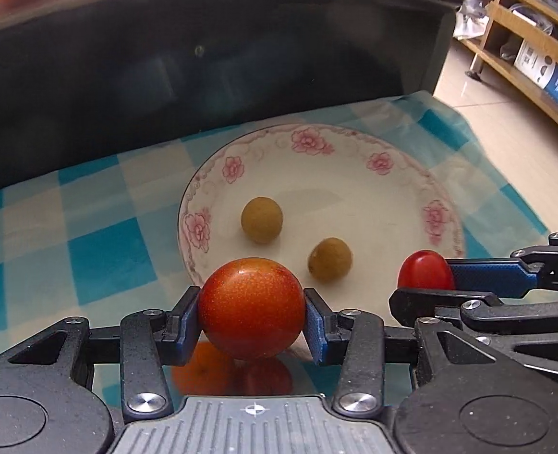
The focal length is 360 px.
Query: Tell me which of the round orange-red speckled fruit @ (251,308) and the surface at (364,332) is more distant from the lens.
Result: the round orange-red speckled fruit @ (251,308)
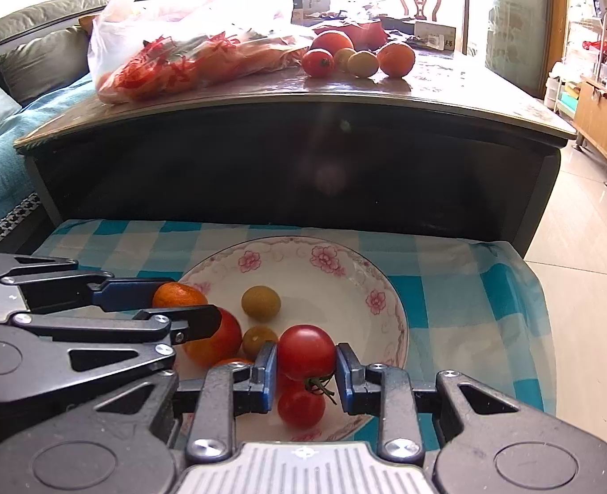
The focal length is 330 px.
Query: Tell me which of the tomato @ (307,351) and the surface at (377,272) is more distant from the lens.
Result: the surface at (377,272)
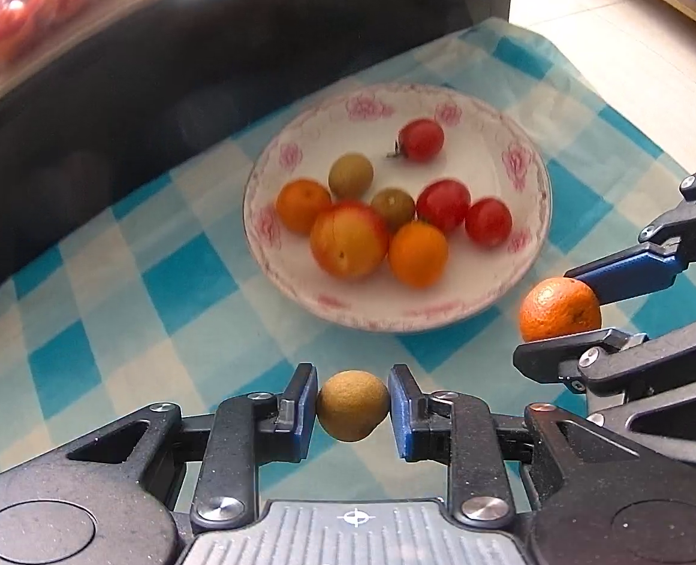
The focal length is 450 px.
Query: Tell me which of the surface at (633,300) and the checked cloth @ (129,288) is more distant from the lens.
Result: the checked cloth @ (129,288)
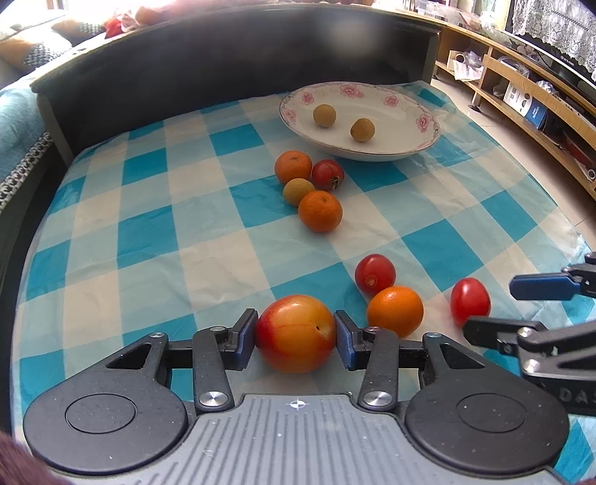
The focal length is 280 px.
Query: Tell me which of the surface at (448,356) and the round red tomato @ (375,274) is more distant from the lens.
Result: the round red tomato @ (375,274)
